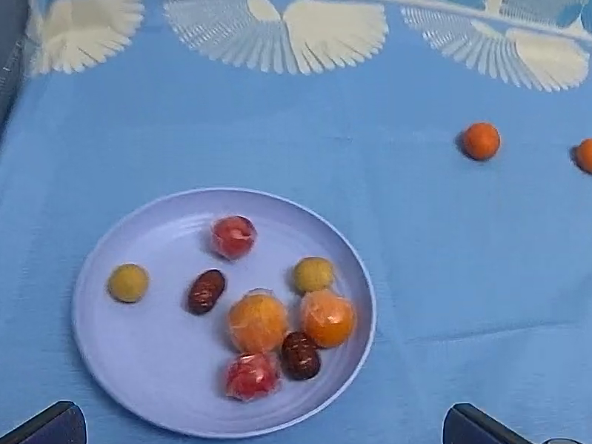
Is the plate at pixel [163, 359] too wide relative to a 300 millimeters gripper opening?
no
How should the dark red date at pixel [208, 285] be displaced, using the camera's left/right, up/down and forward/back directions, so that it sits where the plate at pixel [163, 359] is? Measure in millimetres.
left by 28 millimeters / down by 47 millimeters / back by 21 millimeters
